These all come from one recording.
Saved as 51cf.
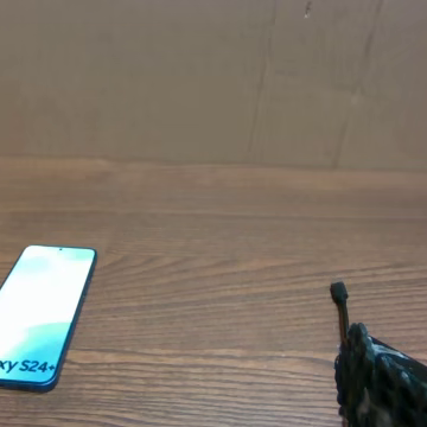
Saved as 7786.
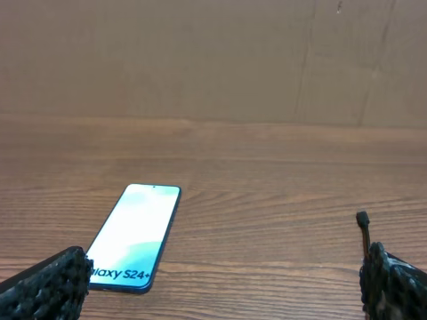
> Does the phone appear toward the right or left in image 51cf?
left
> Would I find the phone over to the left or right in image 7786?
left
